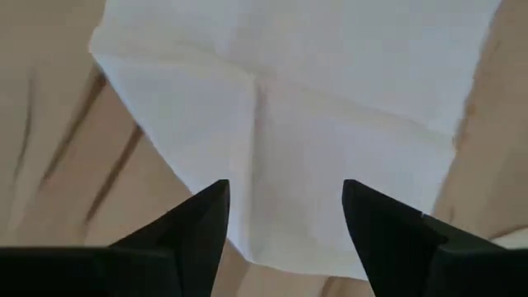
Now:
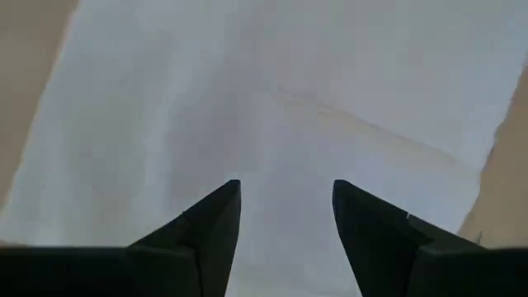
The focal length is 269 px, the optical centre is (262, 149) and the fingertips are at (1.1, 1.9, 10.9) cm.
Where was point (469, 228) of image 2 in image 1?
[443, 205]
